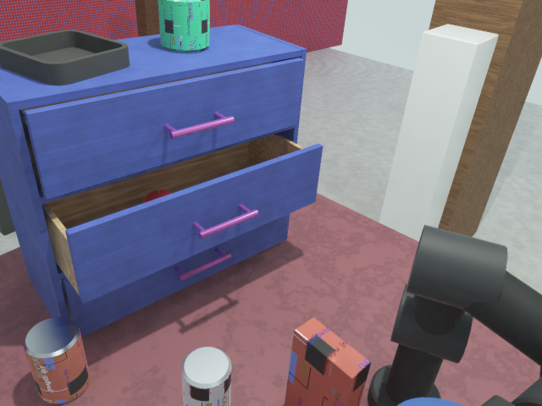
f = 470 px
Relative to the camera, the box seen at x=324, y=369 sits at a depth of 60.9 cm.
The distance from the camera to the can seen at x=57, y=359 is 64.1 cm.
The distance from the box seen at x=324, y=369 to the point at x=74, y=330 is 35.6 cm.
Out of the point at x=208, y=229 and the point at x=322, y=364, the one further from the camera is the point at x=208, y=229.
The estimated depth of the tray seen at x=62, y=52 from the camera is 72.4 cm.
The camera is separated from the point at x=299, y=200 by 88.4 cm.
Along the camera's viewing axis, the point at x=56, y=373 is 65.3 cm out.
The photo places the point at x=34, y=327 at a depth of 66.9 cm.
